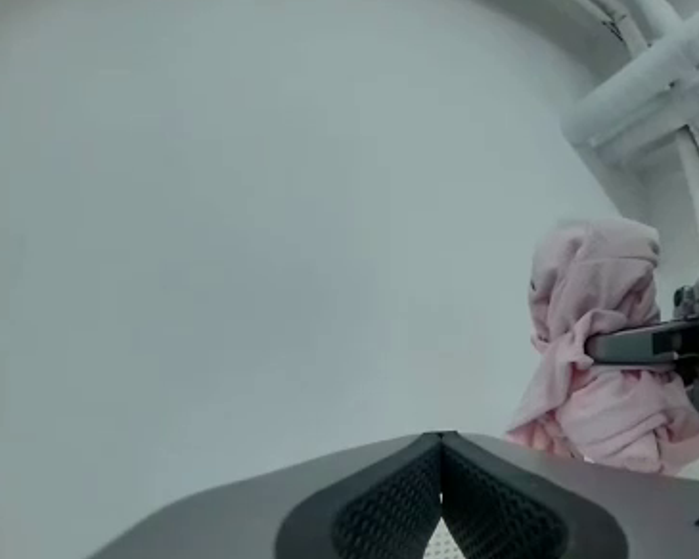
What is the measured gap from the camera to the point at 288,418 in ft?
1.706

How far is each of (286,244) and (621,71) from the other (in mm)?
1107

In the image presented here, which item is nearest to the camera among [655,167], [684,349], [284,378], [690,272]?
[684,349]

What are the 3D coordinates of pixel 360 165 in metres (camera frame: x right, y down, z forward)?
(0.018, -0.260, 0.650)

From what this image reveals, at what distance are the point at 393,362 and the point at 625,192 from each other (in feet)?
3.797

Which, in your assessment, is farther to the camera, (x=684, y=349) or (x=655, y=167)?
(x=655, y=167)

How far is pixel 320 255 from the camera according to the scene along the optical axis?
595 millimetres

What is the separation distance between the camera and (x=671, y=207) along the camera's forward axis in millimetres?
699

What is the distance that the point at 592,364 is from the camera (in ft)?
0.585

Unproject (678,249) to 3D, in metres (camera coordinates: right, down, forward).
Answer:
(1.277, -0.140, 0.666)

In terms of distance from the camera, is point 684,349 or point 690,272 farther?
point 690,272

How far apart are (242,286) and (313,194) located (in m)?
0.234

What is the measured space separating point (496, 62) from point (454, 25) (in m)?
0.212

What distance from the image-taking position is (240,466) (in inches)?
19.31

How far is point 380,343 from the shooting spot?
0.572m

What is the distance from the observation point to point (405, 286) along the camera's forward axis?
1.978 ft

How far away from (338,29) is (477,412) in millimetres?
1116

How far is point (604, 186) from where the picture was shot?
775mm

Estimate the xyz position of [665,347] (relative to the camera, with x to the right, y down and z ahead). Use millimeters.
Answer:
(239, 54, 134)

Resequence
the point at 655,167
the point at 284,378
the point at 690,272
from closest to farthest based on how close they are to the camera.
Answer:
the point at 284,378
the point at 690,272
the point at 655,167

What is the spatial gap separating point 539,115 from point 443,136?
1.488 ft

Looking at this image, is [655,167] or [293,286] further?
[655,167]

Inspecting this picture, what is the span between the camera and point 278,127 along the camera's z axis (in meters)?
0.645
